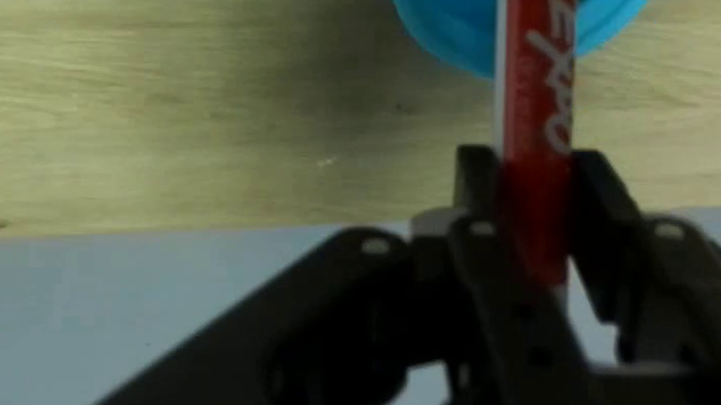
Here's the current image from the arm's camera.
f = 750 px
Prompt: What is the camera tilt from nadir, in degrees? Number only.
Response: 46

